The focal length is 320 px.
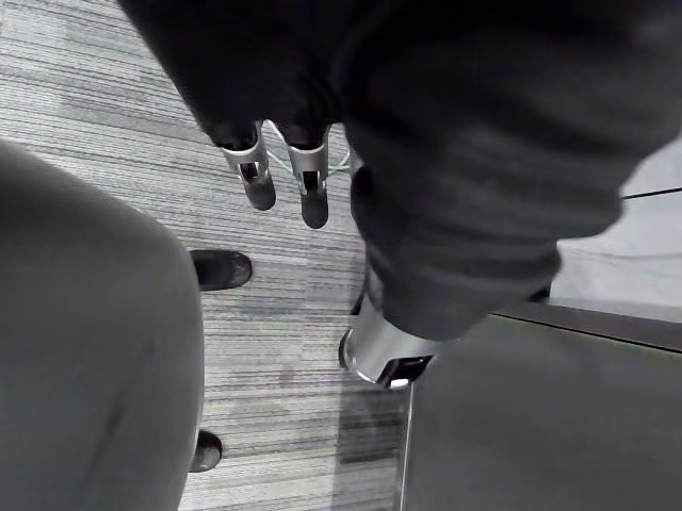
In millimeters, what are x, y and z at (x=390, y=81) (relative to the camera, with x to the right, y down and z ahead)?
(5, -26, 45)

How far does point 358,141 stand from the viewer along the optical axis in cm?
5.5

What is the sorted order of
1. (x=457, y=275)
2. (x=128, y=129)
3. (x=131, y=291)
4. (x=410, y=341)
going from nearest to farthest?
(x=457, y=275) → (x=410, y=341) → (x=131, y=291) → (x=128, y=129)

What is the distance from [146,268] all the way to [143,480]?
85 millimetres

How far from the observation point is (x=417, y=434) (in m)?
0.38

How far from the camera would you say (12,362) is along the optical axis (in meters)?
0.09

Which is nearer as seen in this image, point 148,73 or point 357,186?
point 357,186

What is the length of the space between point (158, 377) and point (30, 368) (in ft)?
0.16

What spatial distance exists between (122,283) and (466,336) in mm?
287

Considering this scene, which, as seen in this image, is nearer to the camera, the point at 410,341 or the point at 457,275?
the point at 457,275

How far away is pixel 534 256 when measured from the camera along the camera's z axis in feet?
0.21

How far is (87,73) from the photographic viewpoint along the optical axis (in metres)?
0.46

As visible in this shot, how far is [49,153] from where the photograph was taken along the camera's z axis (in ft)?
1.47

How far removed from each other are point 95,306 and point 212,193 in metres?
0.46

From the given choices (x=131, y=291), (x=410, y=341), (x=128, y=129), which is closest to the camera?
(x=410, y=341)

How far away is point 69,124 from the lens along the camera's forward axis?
1.482 ft

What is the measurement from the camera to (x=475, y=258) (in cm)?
6.2

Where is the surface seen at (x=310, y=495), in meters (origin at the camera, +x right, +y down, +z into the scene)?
(-0.079, 0.433, 0.607)

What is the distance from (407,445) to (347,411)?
9.80 inches

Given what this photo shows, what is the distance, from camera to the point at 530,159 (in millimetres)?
46

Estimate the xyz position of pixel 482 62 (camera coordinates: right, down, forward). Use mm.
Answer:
(16, -25, 39)

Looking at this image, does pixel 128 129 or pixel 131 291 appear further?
pixel 128 129

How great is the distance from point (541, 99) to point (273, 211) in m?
0.55
